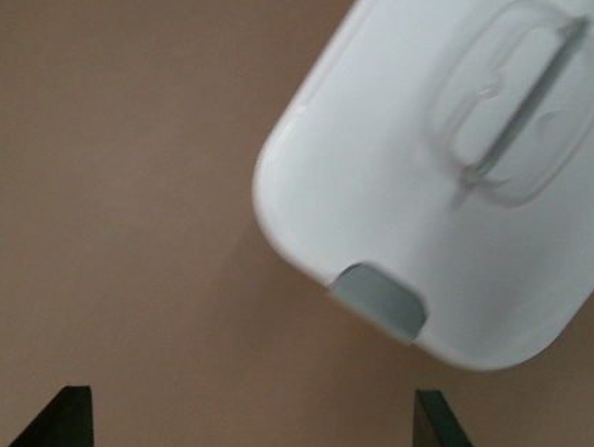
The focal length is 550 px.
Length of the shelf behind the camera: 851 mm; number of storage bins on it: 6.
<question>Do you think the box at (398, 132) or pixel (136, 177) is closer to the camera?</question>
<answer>the box at (398, 132)</answer>
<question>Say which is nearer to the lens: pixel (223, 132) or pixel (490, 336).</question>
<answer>pixel (490, 336)</answer>
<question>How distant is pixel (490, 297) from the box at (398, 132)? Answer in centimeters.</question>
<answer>12.9 centimetres</answer>
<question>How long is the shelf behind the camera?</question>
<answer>851 mm</answer>
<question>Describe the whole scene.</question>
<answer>A white, round-cornered object that looks like a lidded container sits on a plain brown surface, running off the right side of the view. It has a thin grey bar in a recess on top and a grey tab at its near edge. Two dark gripper tips show at the bottom of the picture.</answer>
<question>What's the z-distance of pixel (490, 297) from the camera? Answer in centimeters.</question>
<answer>37.1 centimetres</answer>
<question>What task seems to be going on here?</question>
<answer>The gripper may be getting ready to take hold of the white container or its lid, though it isn't touching it yet.</answer>
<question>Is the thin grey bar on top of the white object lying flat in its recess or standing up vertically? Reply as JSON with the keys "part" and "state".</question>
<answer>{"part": "thin grey bar", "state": "lying flat"}</answer>
